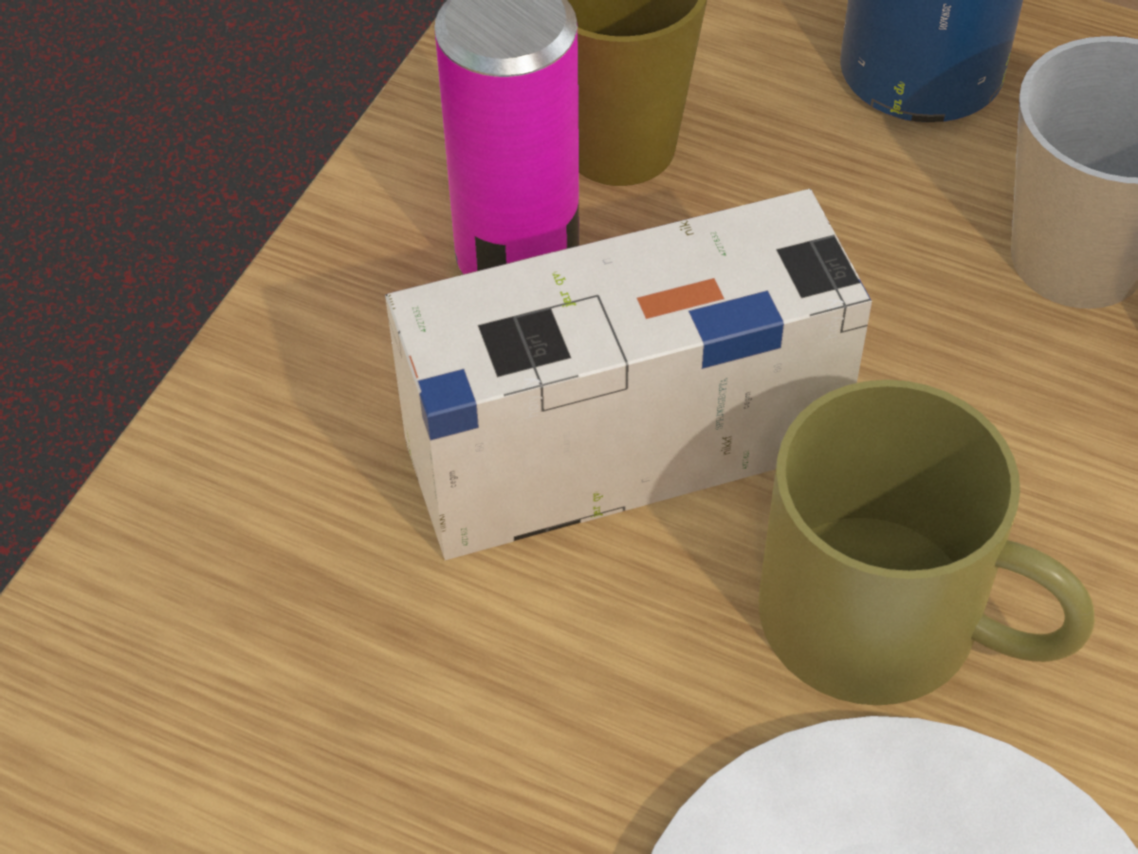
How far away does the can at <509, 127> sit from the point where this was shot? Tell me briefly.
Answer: Depth: 27.6 inches.
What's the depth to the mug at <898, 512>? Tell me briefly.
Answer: 27.8 inches.
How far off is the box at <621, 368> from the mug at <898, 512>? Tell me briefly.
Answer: Around 5.2 inches, point to point.
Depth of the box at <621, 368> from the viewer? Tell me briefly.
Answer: 25.5 inches.
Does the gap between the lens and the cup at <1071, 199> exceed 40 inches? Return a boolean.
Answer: false
